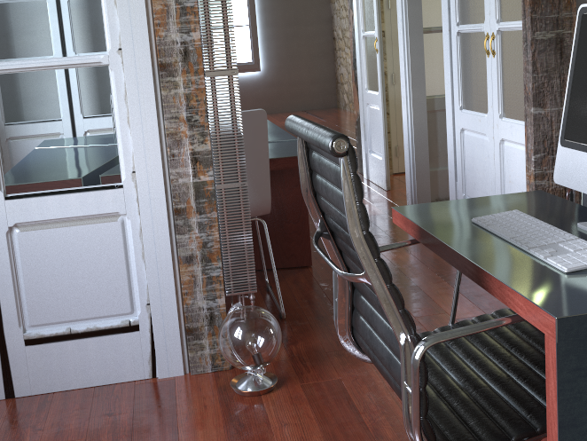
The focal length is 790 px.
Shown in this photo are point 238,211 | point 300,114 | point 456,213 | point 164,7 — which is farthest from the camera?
point 300,114

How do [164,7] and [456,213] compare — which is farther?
[164,7]

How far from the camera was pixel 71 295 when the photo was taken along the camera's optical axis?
2817mm

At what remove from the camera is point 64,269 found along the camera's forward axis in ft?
9.15

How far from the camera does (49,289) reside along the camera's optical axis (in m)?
2.80

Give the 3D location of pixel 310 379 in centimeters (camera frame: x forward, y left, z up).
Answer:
(281, -6, -56)

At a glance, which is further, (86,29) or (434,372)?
(86,29)

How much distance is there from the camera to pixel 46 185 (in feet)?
8.92

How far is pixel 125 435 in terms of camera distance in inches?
99.3

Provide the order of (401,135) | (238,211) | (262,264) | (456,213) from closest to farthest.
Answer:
(456,213)
(238,211)
(262,264)
(401,135)

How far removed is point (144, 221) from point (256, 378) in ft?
2.20

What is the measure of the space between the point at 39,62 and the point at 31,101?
0.14 metres

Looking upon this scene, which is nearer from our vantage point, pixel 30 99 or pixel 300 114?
pixel 30 99

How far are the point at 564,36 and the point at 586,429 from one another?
1.88 metres

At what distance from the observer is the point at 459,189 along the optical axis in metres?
4.40

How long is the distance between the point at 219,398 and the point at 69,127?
41.8 inches

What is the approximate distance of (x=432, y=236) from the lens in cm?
178

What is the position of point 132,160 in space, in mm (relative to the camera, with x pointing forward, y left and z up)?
(2738, 563, 211)

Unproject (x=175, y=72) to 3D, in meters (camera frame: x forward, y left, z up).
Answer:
(2.68, 0.41, 0.51)

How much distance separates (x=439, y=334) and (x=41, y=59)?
182cm

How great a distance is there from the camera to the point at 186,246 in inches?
111

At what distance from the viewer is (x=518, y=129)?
358 cm

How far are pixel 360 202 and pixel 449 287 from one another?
7.85 feet
